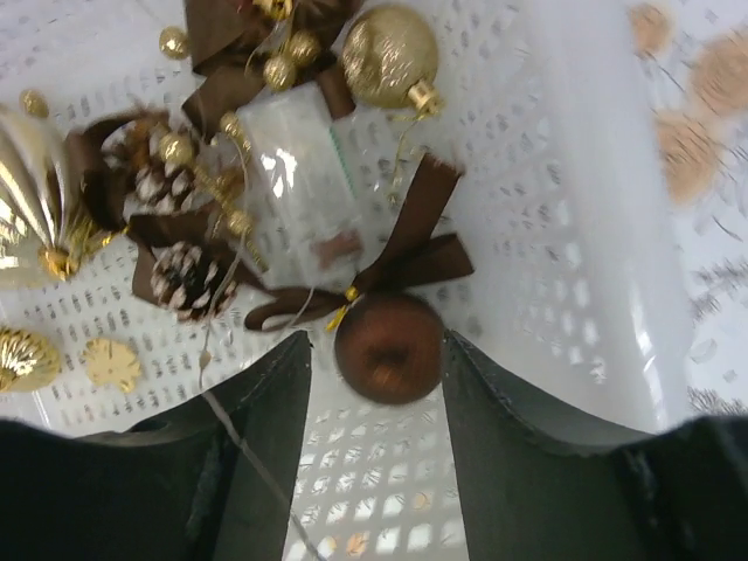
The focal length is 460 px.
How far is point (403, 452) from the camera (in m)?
0.23
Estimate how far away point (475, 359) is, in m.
0.11
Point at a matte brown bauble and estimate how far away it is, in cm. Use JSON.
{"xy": [390, 333], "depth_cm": 17.3}
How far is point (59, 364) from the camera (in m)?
0.27
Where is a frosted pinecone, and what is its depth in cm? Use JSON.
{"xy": [188, 277], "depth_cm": 19.4}
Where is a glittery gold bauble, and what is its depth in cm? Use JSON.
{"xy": [29, 359], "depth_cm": 26.1}
